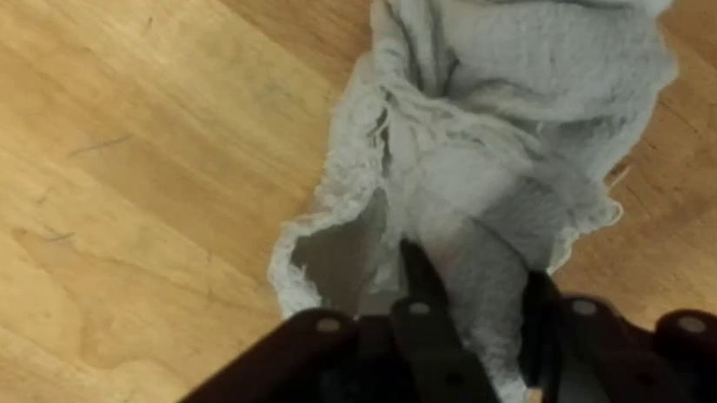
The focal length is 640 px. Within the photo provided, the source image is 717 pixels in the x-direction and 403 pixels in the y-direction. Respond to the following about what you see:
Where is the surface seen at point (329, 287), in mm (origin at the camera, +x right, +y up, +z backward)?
(-8, -23, -171)

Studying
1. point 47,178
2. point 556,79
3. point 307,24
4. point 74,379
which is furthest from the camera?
point 74,379

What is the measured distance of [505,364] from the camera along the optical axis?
0.147 m

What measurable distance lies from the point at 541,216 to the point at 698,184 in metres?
0.101

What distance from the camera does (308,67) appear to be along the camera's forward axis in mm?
206

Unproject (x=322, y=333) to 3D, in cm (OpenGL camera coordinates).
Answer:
(-0.7, -2.4, -11.7)

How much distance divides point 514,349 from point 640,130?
0.061 metres

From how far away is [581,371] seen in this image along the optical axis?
11.0cm

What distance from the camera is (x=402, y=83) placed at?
0.512ft

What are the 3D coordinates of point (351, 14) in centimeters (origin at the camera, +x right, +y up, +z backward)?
(-0.2, 5.9, -20.0)

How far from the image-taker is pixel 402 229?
0.531 feet

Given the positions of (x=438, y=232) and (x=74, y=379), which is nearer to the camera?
(x=438, y=232)

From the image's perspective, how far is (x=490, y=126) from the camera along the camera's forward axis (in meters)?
0.148

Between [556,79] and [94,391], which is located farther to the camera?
[94,391]

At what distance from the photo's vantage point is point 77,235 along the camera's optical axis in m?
0.230

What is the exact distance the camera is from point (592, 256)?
22.8 cm

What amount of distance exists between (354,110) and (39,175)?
0.409ft

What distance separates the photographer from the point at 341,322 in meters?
0.121

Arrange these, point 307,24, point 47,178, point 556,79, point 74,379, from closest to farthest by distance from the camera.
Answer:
point 556,79
point 307,24
point 47,178
point 74,379

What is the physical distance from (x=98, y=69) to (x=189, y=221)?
0.060 m

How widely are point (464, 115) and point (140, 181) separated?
125 millimetres

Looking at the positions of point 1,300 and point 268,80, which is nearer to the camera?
point 268,80

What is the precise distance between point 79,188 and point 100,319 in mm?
53
